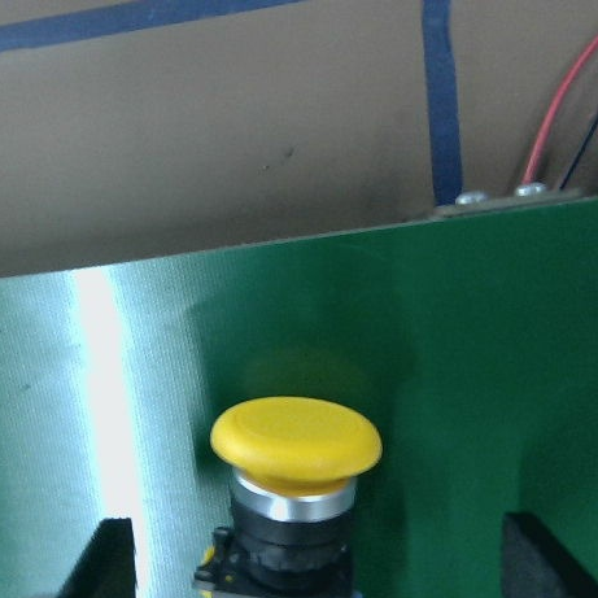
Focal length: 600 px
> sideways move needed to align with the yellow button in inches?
left 0.2 inches
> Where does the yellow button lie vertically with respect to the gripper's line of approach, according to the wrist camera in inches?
up 1.1 inches
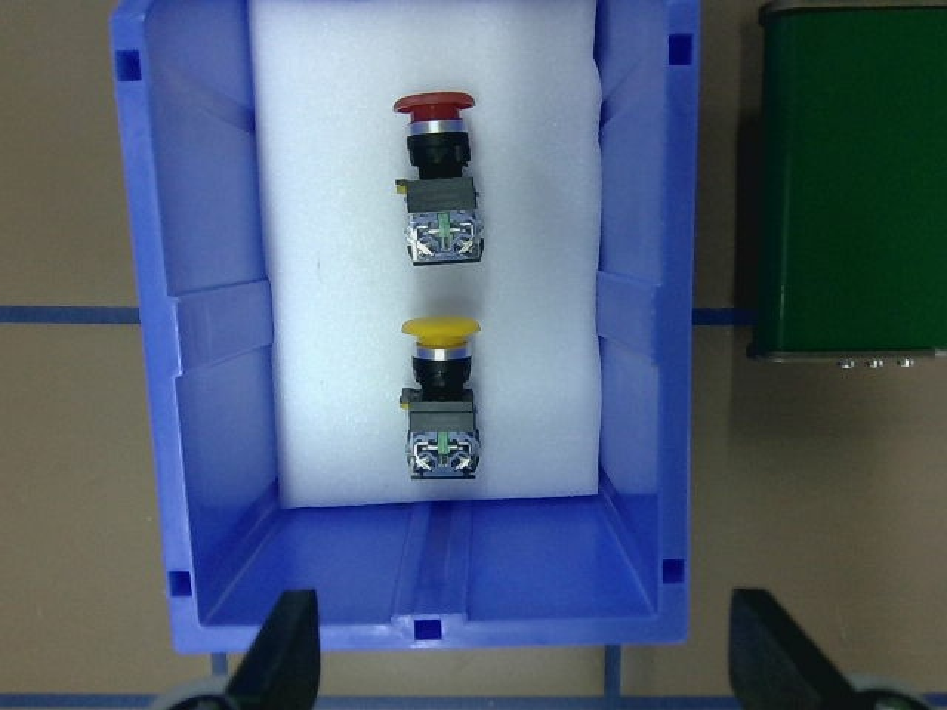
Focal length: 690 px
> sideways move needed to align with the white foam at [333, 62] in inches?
left 3.3 inches
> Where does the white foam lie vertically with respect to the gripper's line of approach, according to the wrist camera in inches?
up 7.1 inches
